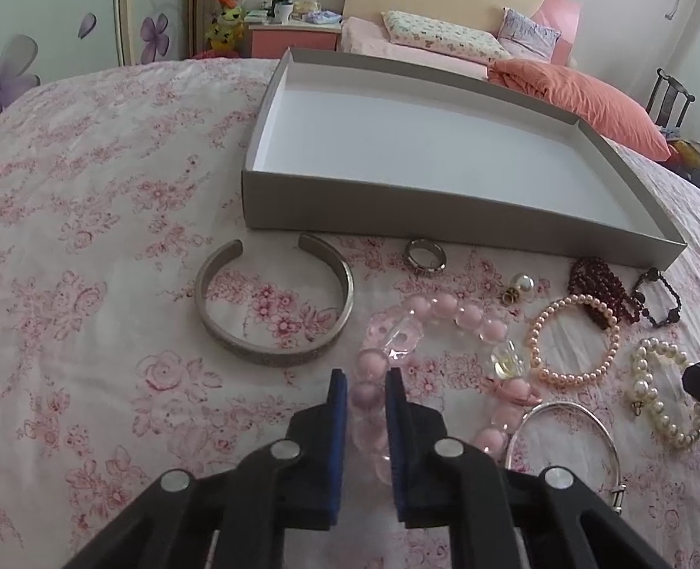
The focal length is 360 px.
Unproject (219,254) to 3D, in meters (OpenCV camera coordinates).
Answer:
(-0.058, -0.013, 0.154)

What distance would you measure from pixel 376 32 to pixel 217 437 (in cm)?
193.8

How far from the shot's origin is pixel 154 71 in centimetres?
30.0

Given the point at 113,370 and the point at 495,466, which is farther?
the point at 113,370

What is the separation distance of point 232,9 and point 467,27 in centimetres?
134.2

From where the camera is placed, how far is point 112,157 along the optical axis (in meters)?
0.200

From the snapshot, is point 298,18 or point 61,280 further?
point 298,18

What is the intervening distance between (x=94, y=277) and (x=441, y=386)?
0.548 feet

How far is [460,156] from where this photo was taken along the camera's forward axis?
251mm

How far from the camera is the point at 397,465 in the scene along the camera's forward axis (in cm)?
7.6

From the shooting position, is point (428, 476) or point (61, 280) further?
point (61, 280)

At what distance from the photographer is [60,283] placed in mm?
136

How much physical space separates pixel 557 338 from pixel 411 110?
226mm

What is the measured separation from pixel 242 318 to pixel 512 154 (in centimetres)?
25.7

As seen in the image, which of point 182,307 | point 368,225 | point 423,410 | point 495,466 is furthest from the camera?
point 368,225

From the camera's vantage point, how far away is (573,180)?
10.62 inches

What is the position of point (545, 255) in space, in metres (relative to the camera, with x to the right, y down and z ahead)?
(0.120, -0.018, 0.199)

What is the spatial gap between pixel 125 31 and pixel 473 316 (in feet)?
5.102

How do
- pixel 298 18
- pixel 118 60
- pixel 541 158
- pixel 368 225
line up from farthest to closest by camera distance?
pixel 298 18 → pixel 118 60 → pixel 541 158 → pixel 368 225

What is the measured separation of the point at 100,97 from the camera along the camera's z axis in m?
0.260

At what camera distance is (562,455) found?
0.406ft

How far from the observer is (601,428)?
13.2cm

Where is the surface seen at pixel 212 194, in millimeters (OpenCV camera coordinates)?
(-77, -50, 187)
